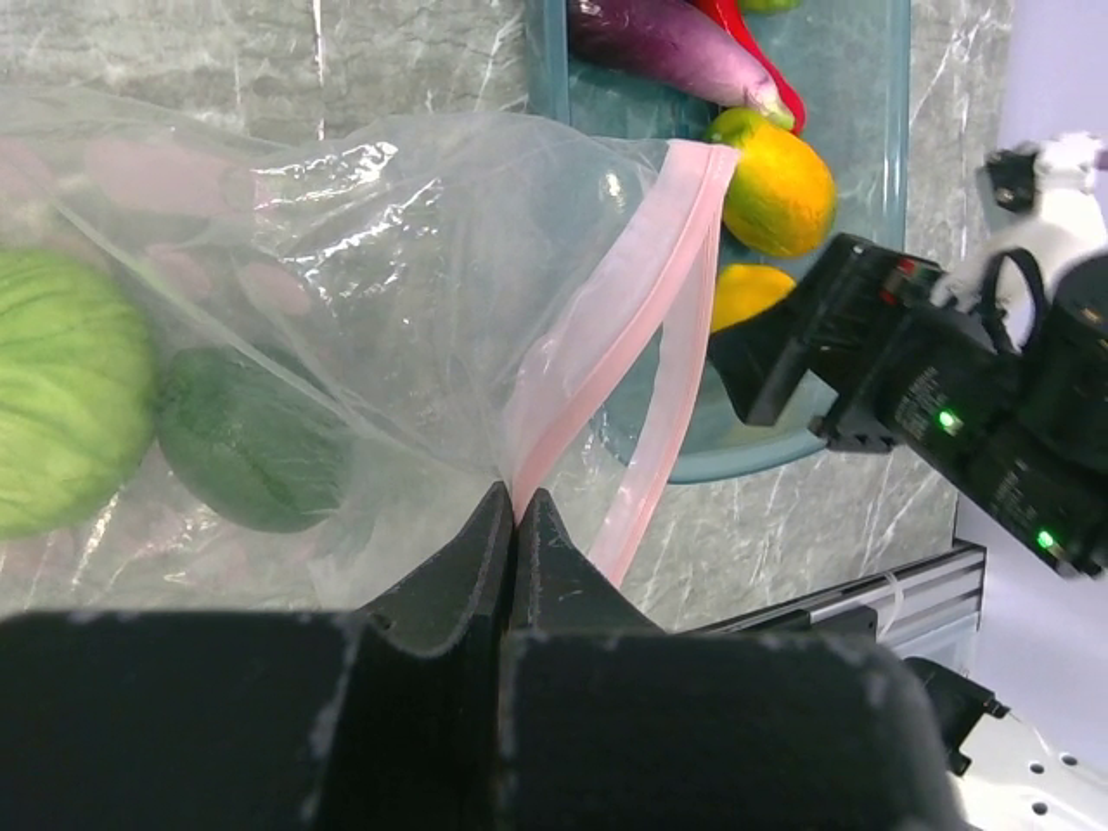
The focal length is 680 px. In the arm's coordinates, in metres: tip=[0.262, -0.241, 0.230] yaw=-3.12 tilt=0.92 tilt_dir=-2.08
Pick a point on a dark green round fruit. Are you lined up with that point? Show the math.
Dark green round fruit: at (260, 450)
Where the gripper would land if lowered straight down: (310, 413)
Gap right in the image ~ -0.023 m
Gap up in the image ~ -0.014 m
Image right, in the arm's axes = (cos(yaw), sin(yaw)) = (cos(-3.12), sin(-3.12)) = (-1.000, -0.022)
Image up, in the arm's axes = (-sin(yaw), cos(yaw)) = (0.022, -1.000)
Move = gap right * image right + gap up * image up = -0.023 * (-1.000, -0.022) + (-0.014) * (0.022, -1.000) = (0.023, 0.015) m
New position = tip + move = (0.262, -0.241) + (0.023, 0.015) = (0.285, -0.226) m
Distance to move = sqrt(0.023**2 + 0.015**2) = 0.027 m
Lined up (within 0.02 m)? 0.027 >= 0.02, so no
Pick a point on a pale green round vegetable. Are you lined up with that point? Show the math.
Pale green round vegetable: at (78, 373)
Where the gripper would land if lowered straight down: (310, 413)
Gap right in the image ~ -0.086 m
Gap up in the image ~ 0.023 m
Image right, in the arm's axes = (cos(yaw), sin(yaw)) = (cos(-3.12), sin(-3.12)) = (-1.000, -0.022)
Image up, in the arm's axes = (-sin(yaw), cos(yaw)) = (0.022, -1.000)
Move = gap right * image right + gap up * image up = -0.086 * (-1.000, -0.022) + 0.023 * (0.022, -1.000) = (0.087, -0.021) m
New position = tip + move = (0.262, -0.241) + (0.087, -0.021) = (0.349, -0.262) m
Distance to move = sqrt(0.087**2 + (-0.021)**2) = 0.089 m
Lined up (within 0.02 m)? 0.089 >= 0.02, so no
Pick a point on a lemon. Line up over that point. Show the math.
Lemon: at (779, 206)
Where the gripper would land if lowered straight down: (310, 413)
Gap right in the image ~ 0.258 m
Gap up in the image ~ 0.112 m
Image right, in the arm's axes = (cos(yaw), sin(yaw)) = (cos(-3.12), sin(-3.12)) = (-1.000, -0.022)
Image up, in the arm's axes = (-sin(yaw), cos(yaw)) = (0.022, -1.000)
Move = gap right * image right + gap up * image up = 0.258 * (-1.000, -0.022) + 0.112 * (0.022, -1.000) = (-0.256, -0.118) m
New position = tip + move = (0.262, -0.241) + (-0.256, -0.118) = (0.006, -0.359) m
Distance to move = sqrt((-0.256)**2 + (-0.118)**2) = 0.282 m
Lined up already (within 0.02 m)? 0.282 >= 0.02, so no
